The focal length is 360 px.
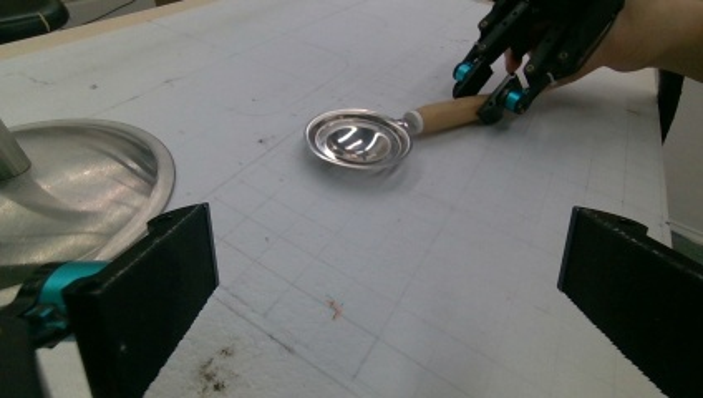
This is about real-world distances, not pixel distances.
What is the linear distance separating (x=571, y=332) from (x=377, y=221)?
0.111 m

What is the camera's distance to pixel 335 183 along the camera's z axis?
230 millimetres

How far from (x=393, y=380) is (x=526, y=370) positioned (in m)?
0.059

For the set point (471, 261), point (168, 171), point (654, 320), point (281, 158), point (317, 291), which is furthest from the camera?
point (281, 158)

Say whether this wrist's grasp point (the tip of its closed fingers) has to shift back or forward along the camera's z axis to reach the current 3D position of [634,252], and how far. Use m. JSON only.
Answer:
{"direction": "back", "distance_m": 0.041}

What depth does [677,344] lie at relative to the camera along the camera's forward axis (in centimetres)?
6.4

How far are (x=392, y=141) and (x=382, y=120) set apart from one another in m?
0.023

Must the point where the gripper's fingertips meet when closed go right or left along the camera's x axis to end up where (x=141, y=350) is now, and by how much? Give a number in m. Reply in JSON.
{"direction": "left", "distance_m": 0.047}

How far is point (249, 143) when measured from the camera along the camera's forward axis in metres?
0.252

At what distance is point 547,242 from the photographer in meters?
0.211

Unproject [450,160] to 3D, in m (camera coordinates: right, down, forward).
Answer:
(0.071, -0.028, 0.260)

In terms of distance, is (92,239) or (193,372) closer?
(193,372)

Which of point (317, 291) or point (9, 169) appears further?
point (9, 169)

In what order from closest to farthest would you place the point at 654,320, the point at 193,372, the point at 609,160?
the point at 654,320 → the point at 193,372 → the point at 609,160

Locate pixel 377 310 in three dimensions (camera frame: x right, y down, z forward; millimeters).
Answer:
(12, 53, 169)

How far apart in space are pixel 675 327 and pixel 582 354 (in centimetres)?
12.0

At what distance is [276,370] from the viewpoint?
0.146 meters

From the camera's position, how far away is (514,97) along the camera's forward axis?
0.885 feet

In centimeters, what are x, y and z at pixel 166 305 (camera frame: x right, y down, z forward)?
(-3.7, 2.1, 7.2)

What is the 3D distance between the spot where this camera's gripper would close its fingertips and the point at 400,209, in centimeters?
10.7

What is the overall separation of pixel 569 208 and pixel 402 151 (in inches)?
4.55

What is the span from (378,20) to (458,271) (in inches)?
15.09

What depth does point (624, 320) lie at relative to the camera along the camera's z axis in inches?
2.93

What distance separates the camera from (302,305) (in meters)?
0.168

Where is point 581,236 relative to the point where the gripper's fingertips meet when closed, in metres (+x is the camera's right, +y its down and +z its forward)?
(0.046, 0.002, -0.027)

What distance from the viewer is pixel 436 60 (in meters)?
0.387
